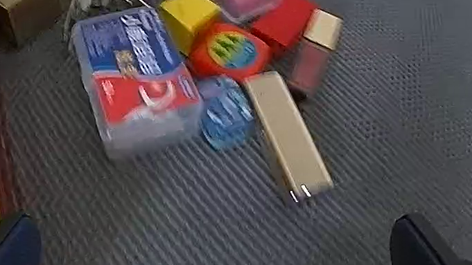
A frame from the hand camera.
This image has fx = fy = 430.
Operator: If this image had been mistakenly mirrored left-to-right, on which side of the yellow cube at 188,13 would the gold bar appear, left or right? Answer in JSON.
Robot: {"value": "left"}
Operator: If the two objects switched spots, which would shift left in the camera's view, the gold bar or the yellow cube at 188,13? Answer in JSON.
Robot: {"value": "the gold bar"}
